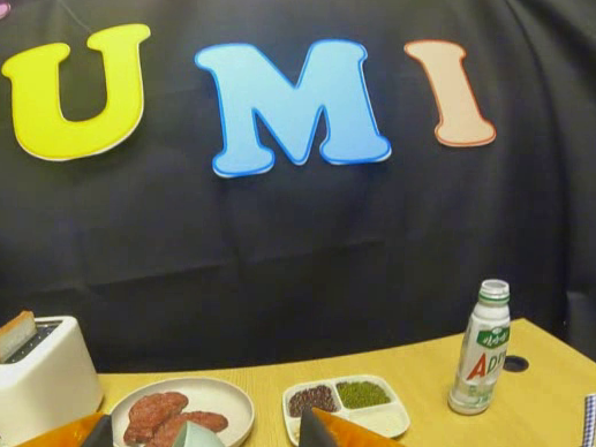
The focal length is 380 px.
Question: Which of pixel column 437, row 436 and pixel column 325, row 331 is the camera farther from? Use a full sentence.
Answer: As for pixel column 437, row 436 and pixel column 325, row 331, the farther away is pixel column 325, row 331.

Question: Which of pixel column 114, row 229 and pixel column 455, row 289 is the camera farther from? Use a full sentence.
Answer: As for pixel column 114, row 229 and pixel column 455, row 289, the farther away is pixel column 455, row 289.

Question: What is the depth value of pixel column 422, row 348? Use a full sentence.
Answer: Pixel column 422, row 348 sits 58.9 centimeters from the camera.

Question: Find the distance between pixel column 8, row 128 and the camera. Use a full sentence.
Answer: Looking through the camera, pixel column 8, row 128 is about 56.9 centimeters away.

